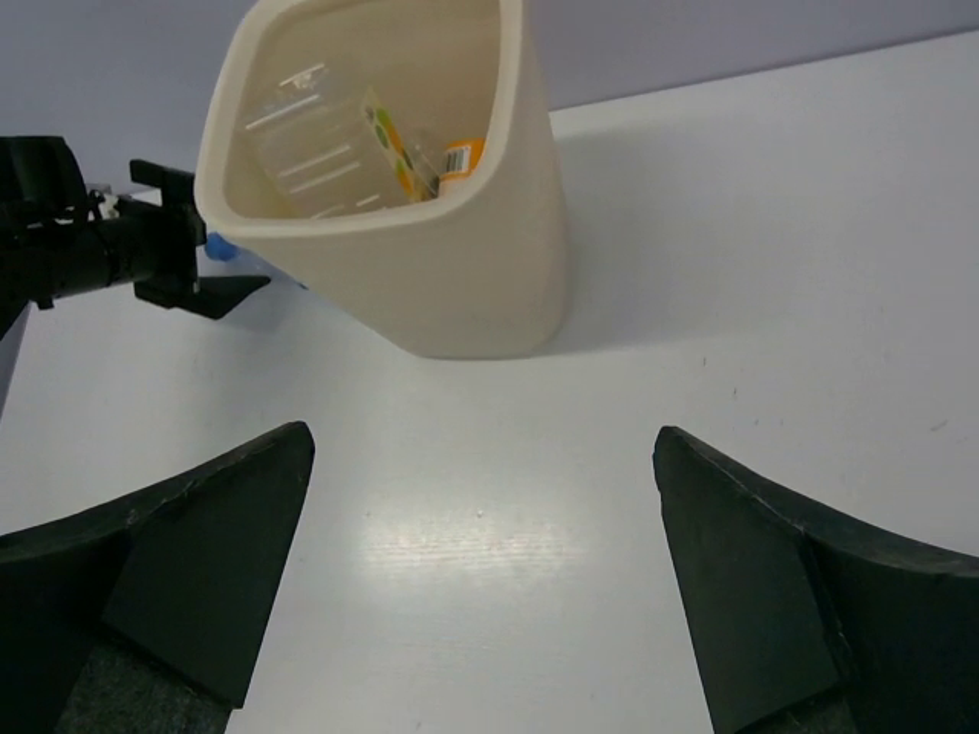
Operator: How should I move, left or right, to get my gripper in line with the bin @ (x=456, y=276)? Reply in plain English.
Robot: Measured against the claw, the bin lies left.
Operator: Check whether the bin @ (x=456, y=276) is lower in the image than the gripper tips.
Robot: No.
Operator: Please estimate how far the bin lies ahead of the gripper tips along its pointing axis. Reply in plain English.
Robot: Counting only the direction the gripper points, the bin is ahead of the jaw tips by 20.5 centimeters.
